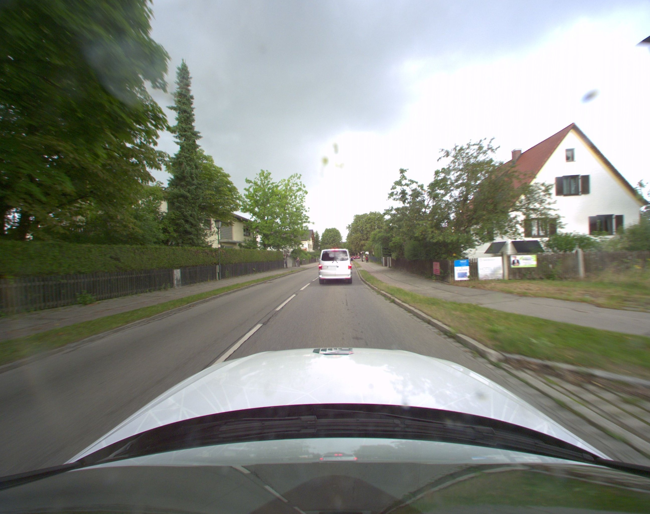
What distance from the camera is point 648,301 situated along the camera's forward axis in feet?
19.4

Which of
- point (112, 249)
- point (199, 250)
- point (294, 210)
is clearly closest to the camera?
point (112, 249)

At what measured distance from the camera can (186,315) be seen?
713 centimetres

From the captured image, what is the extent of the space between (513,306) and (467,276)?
15.1 feet

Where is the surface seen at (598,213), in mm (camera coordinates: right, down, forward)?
(17834, -2726, 16106)

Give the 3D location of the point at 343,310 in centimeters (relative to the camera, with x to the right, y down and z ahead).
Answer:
(39, 152, 691)

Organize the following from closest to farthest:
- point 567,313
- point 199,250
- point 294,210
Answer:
point 567,313 < point 199,250 < point 294,210

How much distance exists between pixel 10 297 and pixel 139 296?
3.78m

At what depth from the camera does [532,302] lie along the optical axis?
21.1 ft

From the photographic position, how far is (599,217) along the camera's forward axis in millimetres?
18322

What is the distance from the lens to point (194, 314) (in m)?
7.16

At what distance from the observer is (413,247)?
15.8 metres

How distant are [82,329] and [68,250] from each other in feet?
14.3

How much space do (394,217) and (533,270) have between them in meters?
6.52

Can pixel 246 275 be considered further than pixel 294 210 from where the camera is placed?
No

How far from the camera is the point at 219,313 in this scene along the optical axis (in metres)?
7.11

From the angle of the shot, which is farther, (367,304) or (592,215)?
(592,215)

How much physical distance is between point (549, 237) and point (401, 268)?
34.6 ft

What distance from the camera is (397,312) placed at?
21.3 ft

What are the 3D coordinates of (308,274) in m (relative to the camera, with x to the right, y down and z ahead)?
(-1.96, 1.68, 22.21)

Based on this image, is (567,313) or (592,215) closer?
(567,313)

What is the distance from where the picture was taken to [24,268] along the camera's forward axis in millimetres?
7074

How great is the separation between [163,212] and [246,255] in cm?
691
